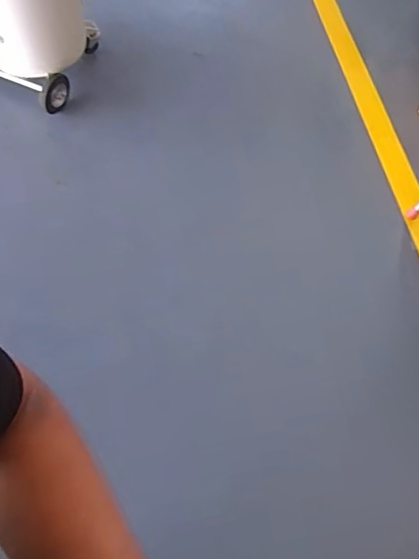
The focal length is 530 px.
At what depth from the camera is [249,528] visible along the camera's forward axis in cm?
186.0

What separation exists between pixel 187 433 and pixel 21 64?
1480mm

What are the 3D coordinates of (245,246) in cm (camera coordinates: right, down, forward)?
(15.5, -16.0, 227.8)

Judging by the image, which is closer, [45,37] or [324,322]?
[45,37]

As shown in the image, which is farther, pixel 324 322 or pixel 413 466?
pixel 324 322

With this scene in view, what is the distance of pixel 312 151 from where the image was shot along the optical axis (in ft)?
7.583

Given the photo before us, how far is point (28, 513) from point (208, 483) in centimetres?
166.0

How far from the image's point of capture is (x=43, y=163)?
1.997m

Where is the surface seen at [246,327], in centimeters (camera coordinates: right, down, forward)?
(14.8, 16.4, 215.5)

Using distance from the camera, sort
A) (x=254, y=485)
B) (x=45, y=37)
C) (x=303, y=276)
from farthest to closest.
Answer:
1. (x=303, y=276)
2. (x=254, y=485)
3. (x=45, y=37)

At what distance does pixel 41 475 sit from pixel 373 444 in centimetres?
168.2

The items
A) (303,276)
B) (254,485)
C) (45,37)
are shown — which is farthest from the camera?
(303,276)

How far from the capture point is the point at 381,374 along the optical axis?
1915 millimetres

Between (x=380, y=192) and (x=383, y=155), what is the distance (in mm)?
148

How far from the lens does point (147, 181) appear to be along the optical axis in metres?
2.029

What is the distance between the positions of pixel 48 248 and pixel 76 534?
1.753 metres

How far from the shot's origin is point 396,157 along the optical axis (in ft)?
6.522

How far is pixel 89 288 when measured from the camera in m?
2.063

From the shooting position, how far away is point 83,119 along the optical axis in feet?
6.483

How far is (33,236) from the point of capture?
202.3 centimetres

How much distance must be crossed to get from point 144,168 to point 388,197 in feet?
3.136

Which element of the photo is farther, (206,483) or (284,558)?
(206,483)

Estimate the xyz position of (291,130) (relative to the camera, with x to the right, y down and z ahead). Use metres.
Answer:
(0.380, -0.699, 2.354)
